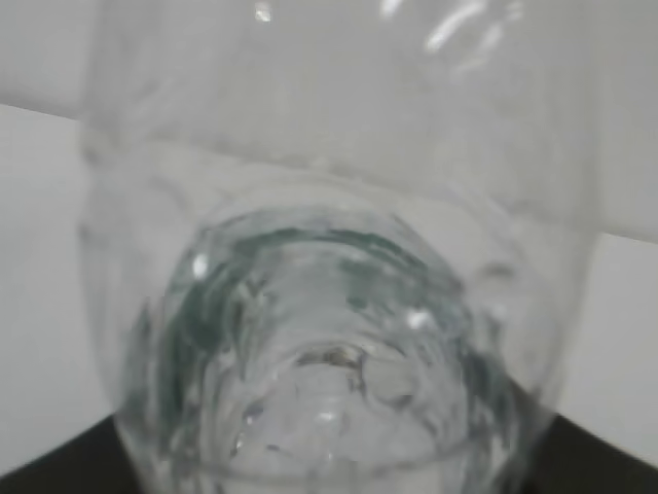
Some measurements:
> How far is it from point (14, 431) over to point (44, 364)? [cm]
4.1
> what is the distance from camera to point (11, 261) minus the distance to point (505, 399)
[cm]
26.3
> Tell me the distance from the viewpoint to point (46, 445). [cm]
24.0
> What's the distance from my viewpoint to point (26, 30)? [cm]
50.5
> Estimate the distance that separates point (11, 261) and point (26, 30). [cm]
28.6
